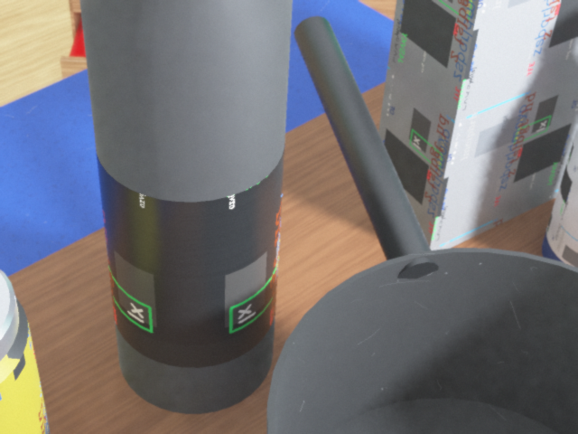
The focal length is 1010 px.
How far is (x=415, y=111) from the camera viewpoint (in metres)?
0.59

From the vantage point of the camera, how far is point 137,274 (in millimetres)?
481

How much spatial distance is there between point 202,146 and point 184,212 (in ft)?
0.13

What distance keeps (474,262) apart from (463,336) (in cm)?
5.4

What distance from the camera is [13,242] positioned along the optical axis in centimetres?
63.8

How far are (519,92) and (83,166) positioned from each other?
0.979ft

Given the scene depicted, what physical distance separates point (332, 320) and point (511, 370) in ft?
0.39

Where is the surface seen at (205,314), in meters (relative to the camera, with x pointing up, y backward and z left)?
(-0.047, -0.492, 0.041)

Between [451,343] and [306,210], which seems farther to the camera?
[306,210]

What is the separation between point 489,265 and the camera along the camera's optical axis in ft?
1.60

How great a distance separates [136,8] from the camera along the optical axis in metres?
0.39

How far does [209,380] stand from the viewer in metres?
0.53

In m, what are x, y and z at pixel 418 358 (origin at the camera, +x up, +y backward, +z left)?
(-0.074, -0.531, -0.068)

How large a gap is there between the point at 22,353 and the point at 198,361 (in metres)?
0.11

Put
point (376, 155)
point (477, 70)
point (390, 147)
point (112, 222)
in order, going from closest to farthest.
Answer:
point (112, 222), point (376, 155), point (477, 70), point (390, 147)

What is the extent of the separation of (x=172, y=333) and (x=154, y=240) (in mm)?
63

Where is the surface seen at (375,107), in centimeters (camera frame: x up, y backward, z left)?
(8.2, -75.5, -6.4)

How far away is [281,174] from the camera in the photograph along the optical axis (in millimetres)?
474

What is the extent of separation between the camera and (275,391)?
1.370 ft

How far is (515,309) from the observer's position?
0.51m

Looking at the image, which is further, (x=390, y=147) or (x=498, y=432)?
(x=390, y=147)

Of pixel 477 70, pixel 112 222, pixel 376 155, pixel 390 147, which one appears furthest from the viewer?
pixel 390 147
